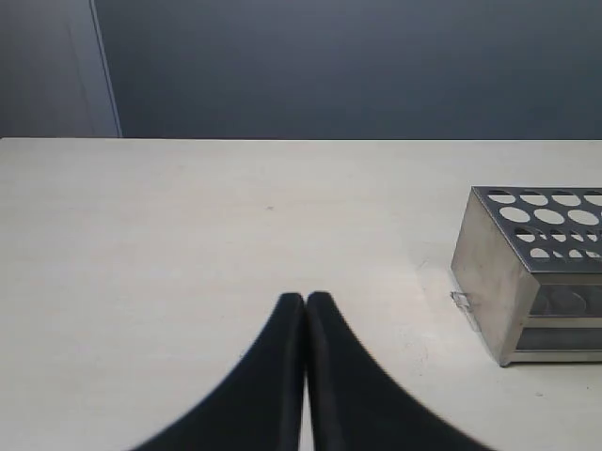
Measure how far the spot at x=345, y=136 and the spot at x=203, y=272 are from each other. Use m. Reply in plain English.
The real-world distance between the spot at x=345, y=136 and the spot at x=203, y=272 is approximately 0.641 m.

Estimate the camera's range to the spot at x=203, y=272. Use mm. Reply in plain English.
The spot at x=203, y=272 appears at a camera distance of 434 mm.

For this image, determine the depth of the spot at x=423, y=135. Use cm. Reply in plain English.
The spot at x=423, y=135 sits 101.4 cm from the camera.

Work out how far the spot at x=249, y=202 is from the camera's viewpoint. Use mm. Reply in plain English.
Looking through the camera, the spot at x=249, y=202 is about 546 mm away.

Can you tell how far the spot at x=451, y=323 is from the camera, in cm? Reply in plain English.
The spot at x=451, y=323 is at a depth of 38.4 cm.

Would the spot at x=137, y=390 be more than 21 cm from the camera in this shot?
yes

